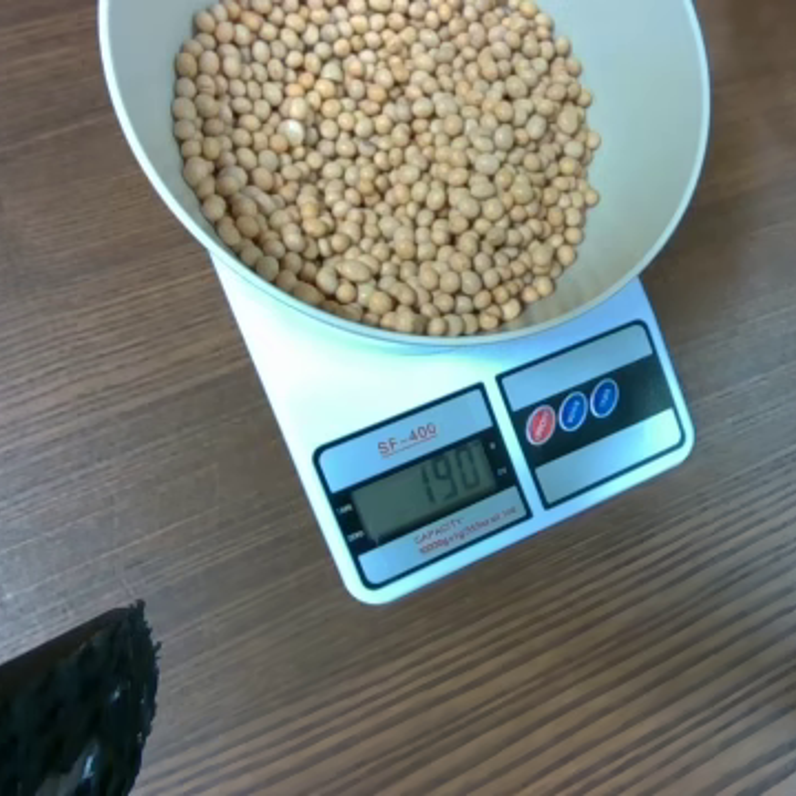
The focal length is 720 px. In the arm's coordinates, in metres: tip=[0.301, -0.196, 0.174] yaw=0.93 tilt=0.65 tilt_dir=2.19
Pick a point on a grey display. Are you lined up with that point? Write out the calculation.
Grey display: pixel (436, 478)
Going straight down, the gripper lands at: (394, 565)
Offset right in the image ≈ 0.014 m
Offset up in the image ≈ 0.032 m
Image right, in the arm's axes = (cos(yaw), sin(yaw)) = (cos(0.93), sin(0.93)) = (0.598, 0.802)
Image up, in the arm's axes = (-sin(yaw), cos(yaw)) = (-0.802, 0.598)
Move = offset right × image right + offset up × image up = 0.014 × (0.598, 0.802) + 0.032 × (-0.802, 0.598) = (-0.017, 0.030) m
New position = tip + move = (0.301, -0.196) + (-0.017, 0.030) = (0.284, -0.166) m
Distance to move = √((-0.017)² + 0.030²) = 0.034 m
Lined up (within 0.02 m)? 0.034 ≥ 0.02, so no
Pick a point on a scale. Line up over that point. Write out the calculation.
Scale: pixel (295, 388)
Going straight down, the gripper lands at: (394, 565)
Offset right in the image ≈ -0.037 m
Offset up in the image ≈ 0.062 m
Image right, in the arm's axes = (cos(yaw), sin(yaw)) = (cos(0.93), sin(0.93)) = (0.598, 0.802)
Image up, in the arm's axes = (-sin(yaw), cos(yaw)) = (-0.802, 0.598)
Move = offset right × image right + offset up × image up = -0.037 × (0.598, 0.802) + 0.062 × (-0.802, 0.598) = (-0.072, 0.007) m
New position = tip + move = (0.301, -0.196) + (-0.072, 0.007) = (0.229, -0.189) m
Distance to move = √((-0.072)² + 0.007²) = 0.072 m
Already lined up (within 0.02 m)? 0.072 ≥ 0.02, so no
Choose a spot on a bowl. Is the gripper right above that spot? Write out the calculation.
Bowl: pixel (671, 133)
Going straight down, the gripper lands at: (394, 565)
Offset right in the image ≈ 0.075 m
Offset up in the image ≈ 0.137 m
Image right, in the arm's axes = (cos(yaw), sin(yaw)) = (cos(0.93), sin(0.93)) = (0.598, 0.802)
Image up, in the arm's axes = (-sin(yaw), cos(yaw)) = (-0.802, 0.598)
Move = offset right × image right + offset up × image up = 0.075 × (0.598, 0.802) + 0.137 × (-0.802, 0.598) = (-0.065, 0.142) m
New position = tip + move = (0.301, -0.196) + (-0.065, 0.142) = (0.236, -0.054) m
Distance to move = √((-0.065)² + 0.142²) = 0.156 m
Lined up (within 0.02 m)? 0.156 ≥ 0.02, so no
